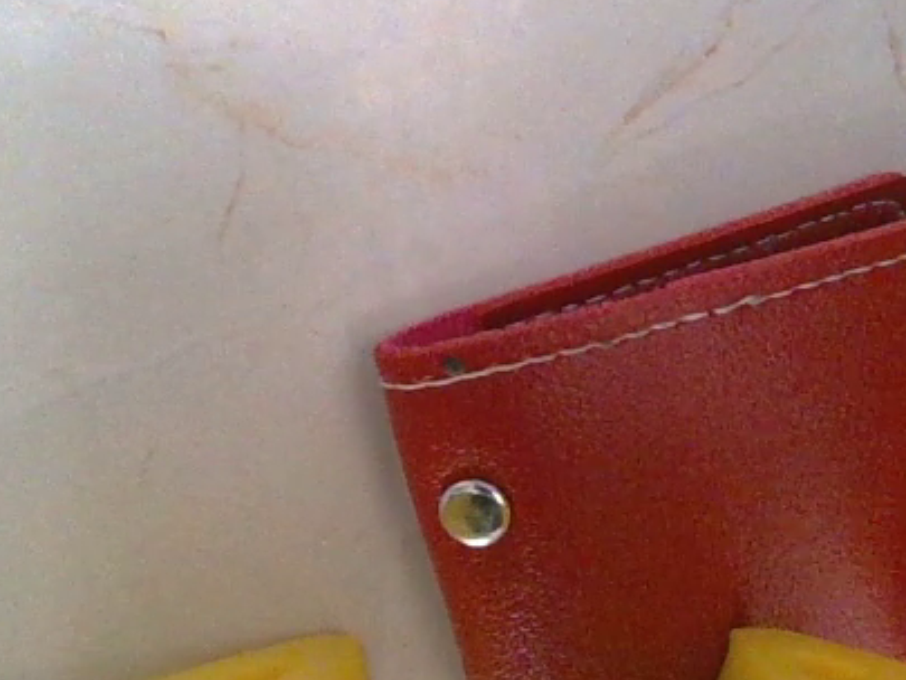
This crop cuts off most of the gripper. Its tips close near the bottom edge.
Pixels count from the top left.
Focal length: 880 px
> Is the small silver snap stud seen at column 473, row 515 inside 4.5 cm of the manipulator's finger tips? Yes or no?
yes
